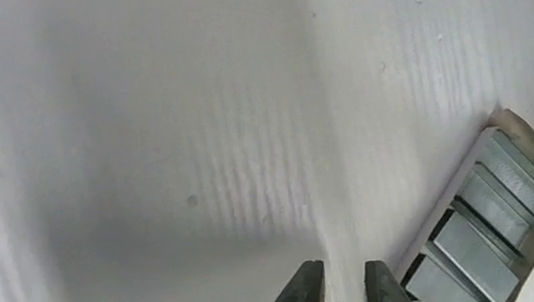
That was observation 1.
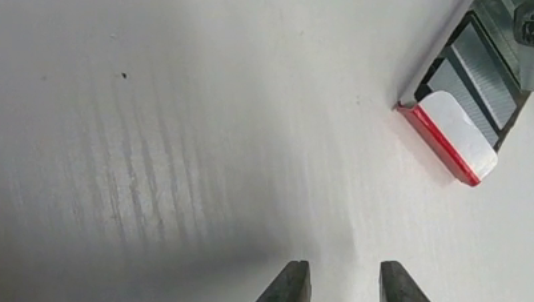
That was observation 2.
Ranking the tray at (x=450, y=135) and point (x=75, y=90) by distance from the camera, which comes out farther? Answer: Seen from the camera, of the tray at (x=450, y=135) and point (x=75, y=90) the further one is the tray at (x=450, y=135).
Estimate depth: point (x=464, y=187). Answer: From the lens, point (x=464, y=187) is about 19.1 cm away.
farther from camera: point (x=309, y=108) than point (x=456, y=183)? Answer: no
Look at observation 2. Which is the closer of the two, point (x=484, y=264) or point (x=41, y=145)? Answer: Between point (x=41, y=145) and point (x=484, y=264), the nearer to the camera turns out to be point (x=41, y=145).
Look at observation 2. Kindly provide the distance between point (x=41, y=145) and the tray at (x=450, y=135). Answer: The direct distance between point (x=41, y=145) and the tray at (x=450, y=135) works out to 11.3 cm.
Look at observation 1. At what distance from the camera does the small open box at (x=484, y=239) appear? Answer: The scene depth at the small open box at (x=484, y=239) is 17.3 cm.
